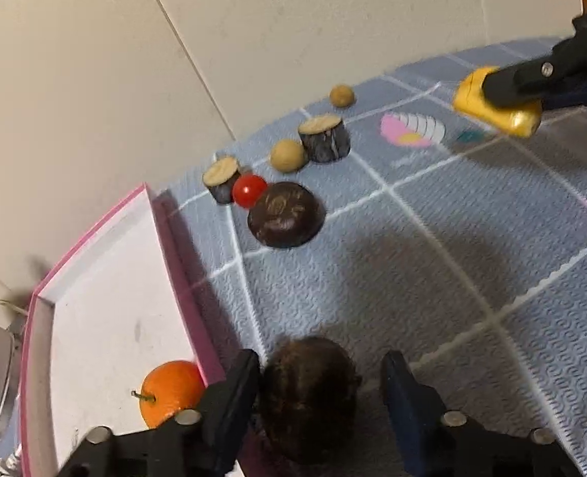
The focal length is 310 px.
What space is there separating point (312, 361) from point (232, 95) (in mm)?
295

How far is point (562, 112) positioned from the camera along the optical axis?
0.617 ft

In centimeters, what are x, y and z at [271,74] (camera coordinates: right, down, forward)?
(-2.7, -17.8, 30.5)

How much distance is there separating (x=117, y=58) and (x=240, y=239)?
0.767 feet

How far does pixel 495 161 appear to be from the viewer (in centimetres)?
17.6

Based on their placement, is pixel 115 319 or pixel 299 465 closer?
pixel 299 465

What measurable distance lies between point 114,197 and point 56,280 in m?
0.116

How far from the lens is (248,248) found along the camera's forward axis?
0.200 metres

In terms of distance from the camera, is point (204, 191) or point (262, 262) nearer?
point (262, 262)

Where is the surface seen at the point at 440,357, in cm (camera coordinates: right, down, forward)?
(6.2, 4.9, 11.4)

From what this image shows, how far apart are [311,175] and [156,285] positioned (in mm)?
142

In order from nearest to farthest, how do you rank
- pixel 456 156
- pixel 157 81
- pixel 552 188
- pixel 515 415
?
pixel 515 415
pixel 552 188
pixel 456 156
pixel 157 81

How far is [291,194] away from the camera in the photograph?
0.604ft

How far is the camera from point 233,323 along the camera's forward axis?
165mm

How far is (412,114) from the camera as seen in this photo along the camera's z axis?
24.7cm

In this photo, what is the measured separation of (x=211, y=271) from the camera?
20.1 centimetres

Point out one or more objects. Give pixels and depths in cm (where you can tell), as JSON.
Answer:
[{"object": "pink tray", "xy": [180, 278]}, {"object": "dark brown fruit", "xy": [307, 397], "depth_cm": 9.0}, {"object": "cherry tomato", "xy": [249, 190], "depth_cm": 21.3}, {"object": "blue patterned mat", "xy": [475, 278], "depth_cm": 13.1}, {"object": "dark round fruit", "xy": [287, 222], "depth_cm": 17.3}, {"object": "orange", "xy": [170, 392], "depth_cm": 10.9}]

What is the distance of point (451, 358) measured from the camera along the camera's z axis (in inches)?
4.38
